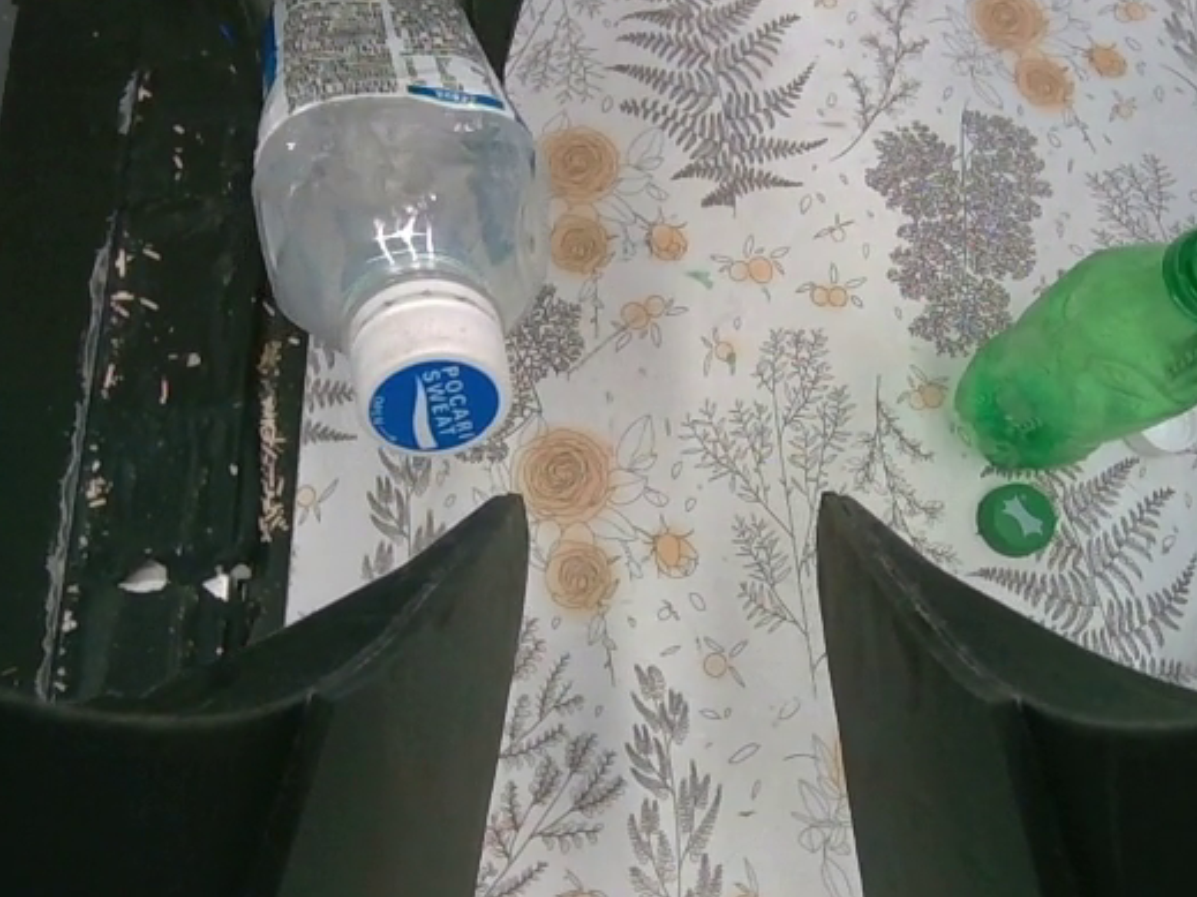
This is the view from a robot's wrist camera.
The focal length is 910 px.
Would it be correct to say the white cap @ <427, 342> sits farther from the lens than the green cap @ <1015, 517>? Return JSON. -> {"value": "no"}
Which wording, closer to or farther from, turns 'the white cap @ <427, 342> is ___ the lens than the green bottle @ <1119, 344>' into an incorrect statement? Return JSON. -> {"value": "farther from"}
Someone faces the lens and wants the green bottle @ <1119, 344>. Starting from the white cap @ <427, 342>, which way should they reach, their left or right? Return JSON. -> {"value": "left"}
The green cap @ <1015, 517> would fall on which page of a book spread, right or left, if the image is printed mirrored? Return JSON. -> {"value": "left"}
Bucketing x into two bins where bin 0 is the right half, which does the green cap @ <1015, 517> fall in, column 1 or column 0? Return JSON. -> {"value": "column 0"}
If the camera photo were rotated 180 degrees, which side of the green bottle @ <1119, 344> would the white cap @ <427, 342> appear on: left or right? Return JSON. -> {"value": "right"}
